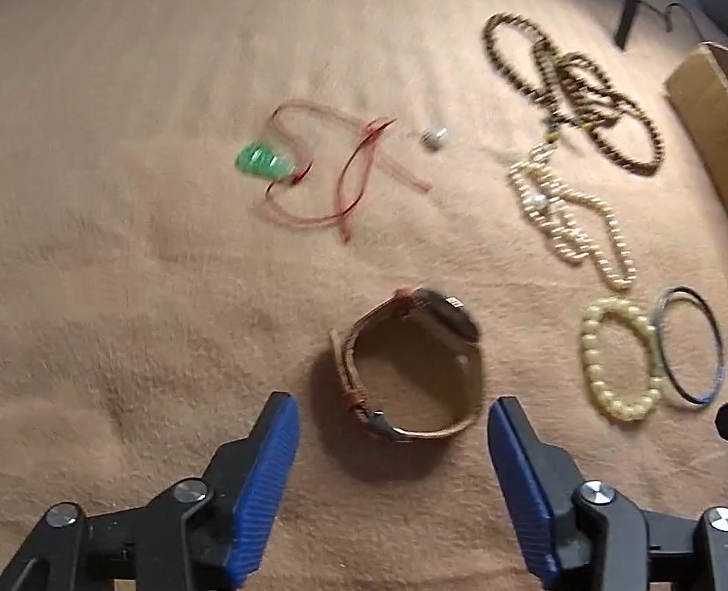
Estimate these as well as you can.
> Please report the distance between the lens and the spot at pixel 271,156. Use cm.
around 20.6 cm
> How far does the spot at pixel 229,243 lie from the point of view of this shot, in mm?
around 187 mm
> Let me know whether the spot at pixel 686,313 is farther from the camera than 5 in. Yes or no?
yes
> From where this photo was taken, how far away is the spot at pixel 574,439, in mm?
around 178 mm
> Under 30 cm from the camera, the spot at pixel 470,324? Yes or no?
yes
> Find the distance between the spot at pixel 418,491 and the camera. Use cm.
around 16.3 cm
